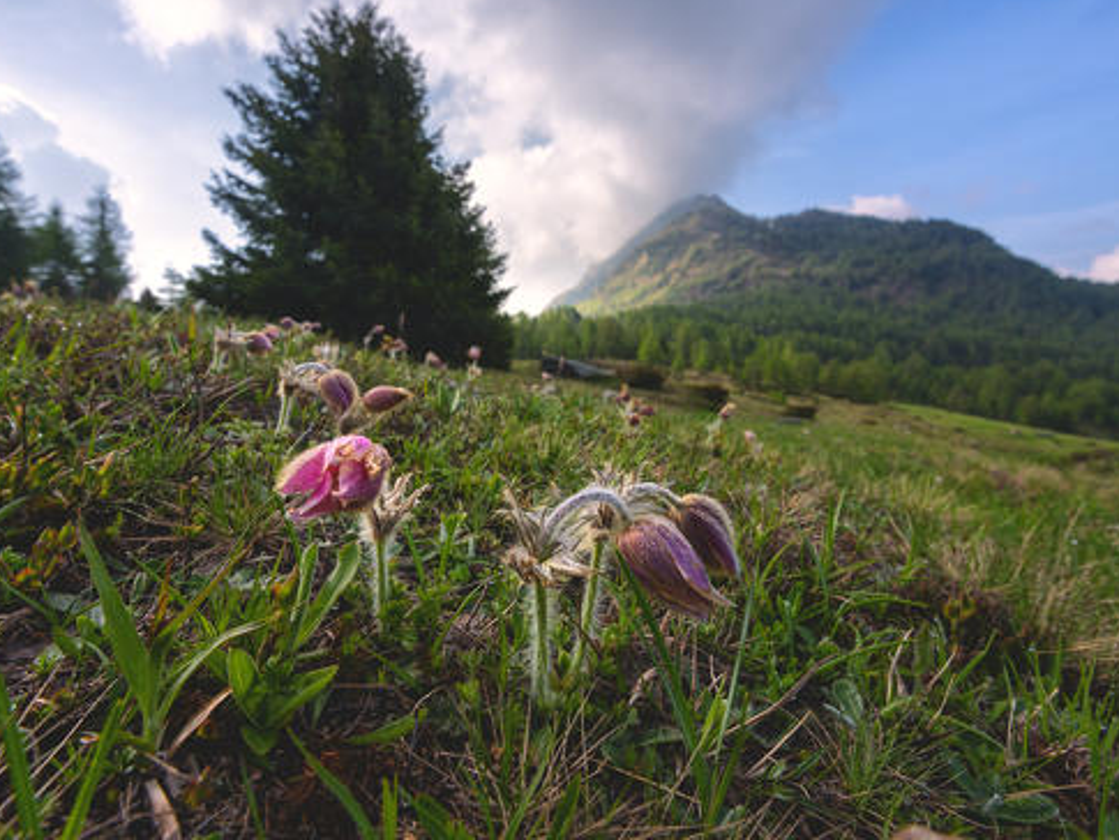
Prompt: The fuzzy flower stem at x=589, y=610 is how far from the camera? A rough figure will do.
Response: 12 inches.

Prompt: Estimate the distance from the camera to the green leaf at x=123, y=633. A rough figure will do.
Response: 10 inches.

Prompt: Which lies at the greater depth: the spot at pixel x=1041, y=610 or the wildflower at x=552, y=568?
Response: The spot at pixel x=1041, y=610.

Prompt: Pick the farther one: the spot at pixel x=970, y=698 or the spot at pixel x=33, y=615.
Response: The spot at pixel x=970, y=698.

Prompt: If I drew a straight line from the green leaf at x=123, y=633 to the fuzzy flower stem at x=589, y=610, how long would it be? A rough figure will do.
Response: 8 inches.

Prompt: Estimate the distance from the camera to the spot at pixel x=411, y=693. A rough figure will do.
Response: 12 inches.

